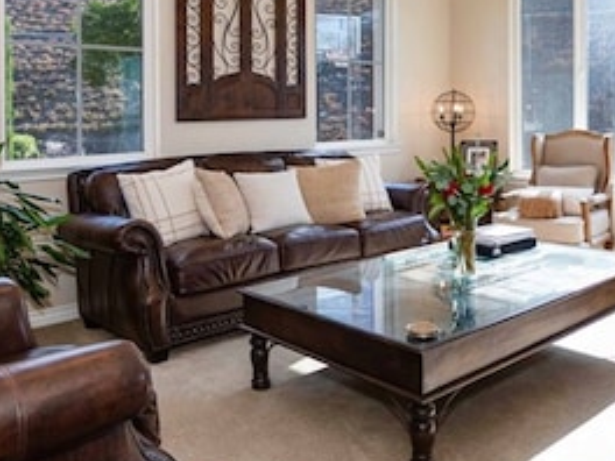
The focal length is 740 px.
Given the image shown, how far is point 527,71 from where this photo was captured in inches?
248

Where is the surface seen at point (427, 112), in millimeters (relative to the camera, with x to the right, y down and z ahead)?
(1123, -1088, 6695)

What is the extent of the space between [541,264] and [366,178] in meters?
1.98

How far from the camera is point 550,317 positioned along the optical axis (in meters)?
2.91

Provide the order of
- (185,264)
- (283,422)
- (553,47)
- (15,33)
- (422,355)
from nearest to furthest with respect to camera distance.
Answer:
(422,355) → (283,422) → (185,264) → (15,33) → (553,47)

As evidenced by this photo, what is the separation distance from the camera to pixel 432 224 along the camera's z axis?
17.8 ft

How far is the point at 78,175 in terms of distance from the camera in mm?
4560

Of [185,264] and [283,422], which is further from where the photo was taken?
[185,264]

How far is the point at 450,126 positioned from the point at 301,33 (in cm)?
177

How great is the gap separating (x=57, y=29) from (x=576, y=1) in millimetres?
3918

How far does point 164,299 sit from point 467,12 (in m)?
4.27

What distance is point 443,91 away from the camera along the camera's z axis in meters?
6.84

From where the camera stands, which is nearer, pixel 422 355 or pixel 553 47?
pixel 422 355

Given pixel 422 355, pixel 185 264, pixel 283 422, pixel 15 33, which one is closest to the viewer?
pixel 422 355

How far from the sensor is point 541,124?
624 centimetres

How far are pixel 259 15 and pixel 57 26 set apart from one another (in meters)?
1.40

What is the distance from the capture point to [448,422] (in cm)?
287

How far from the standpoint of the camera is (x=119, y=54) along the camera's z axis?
4955 mm

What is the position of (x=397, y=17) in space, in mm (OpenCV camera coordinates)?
(802, -1874, 6378)

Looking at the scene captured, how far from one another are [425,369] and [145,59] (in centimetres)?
337

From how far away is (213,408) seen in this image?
3.18 m

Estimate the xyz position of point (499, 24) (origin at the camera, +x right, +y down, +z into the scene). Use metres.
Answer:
(1.73, -1.85, 6.37)

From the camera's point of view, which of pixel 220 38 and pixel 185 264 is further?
pixel 220 38
